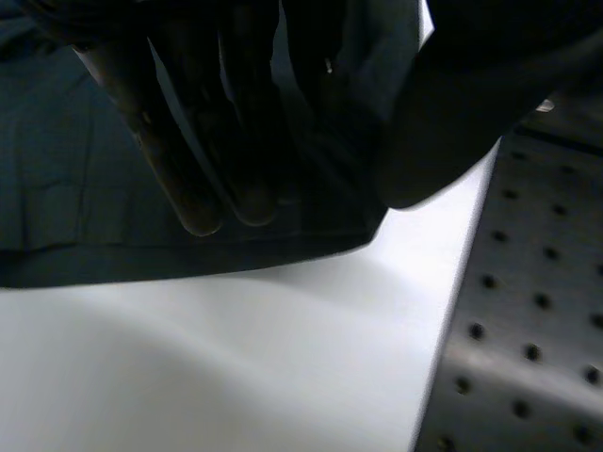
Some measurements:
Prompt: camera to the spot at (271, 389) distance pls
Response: 9.3 inches

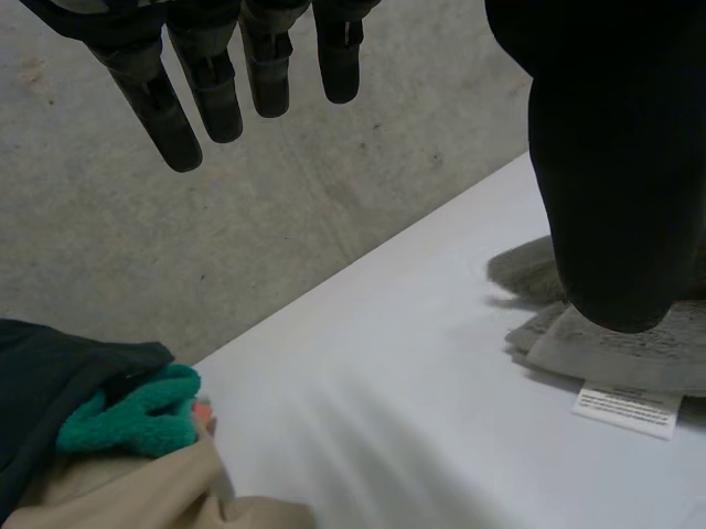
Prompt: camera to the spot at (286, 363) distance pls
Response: 18.1 inches

